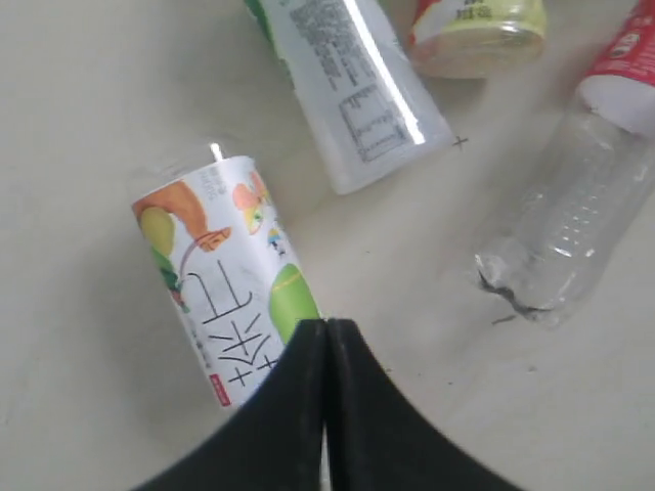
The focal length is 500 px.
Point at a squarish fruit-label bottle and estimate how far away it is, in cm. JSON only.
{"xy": [220, 281], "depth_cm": 23.4}
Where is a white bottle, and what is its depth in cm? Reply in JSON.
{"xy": [353, 86], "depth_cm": 22.9}
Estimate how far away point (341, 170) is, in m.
0.238
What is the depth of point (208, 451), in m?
0.066
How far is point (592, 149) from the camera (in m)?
0.279
